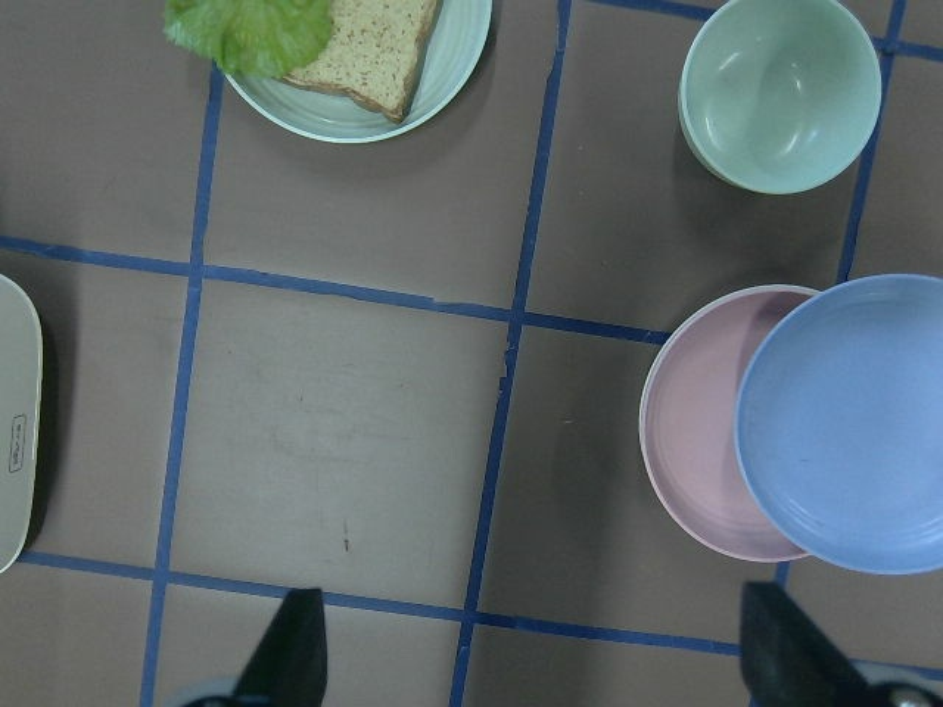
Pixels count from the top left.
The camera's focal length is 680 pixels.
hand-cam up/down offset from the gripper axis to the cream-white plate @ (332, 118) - Up 19.0cm.
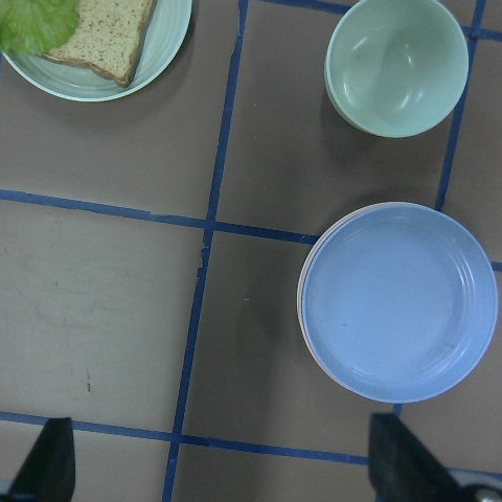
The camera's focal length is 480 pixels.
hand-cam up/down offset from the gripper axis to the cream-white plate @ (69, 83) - Up 19.1cm.
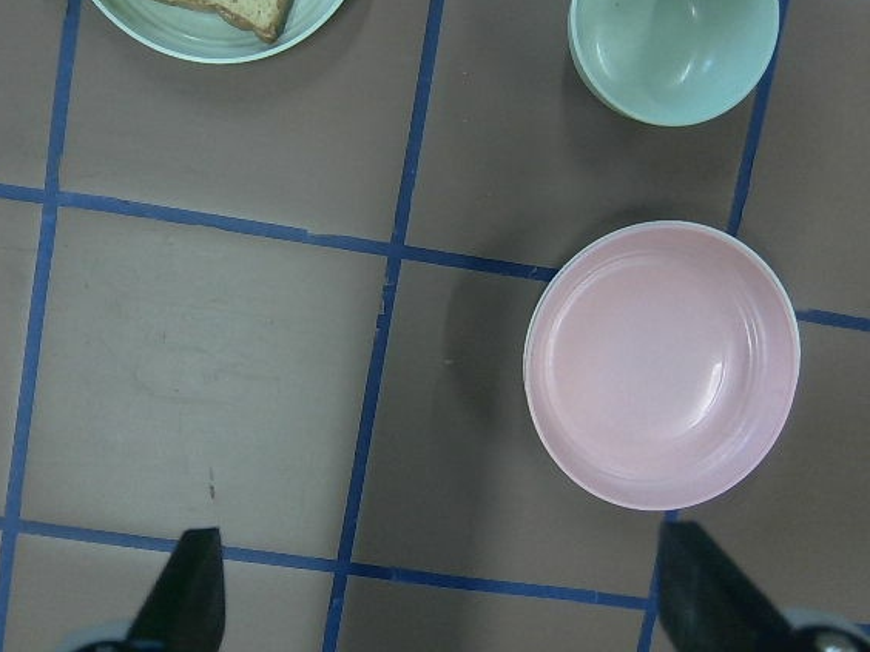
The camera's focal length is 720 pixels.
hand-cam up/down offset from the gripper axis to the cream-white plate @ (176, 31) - Up 19.1cm.
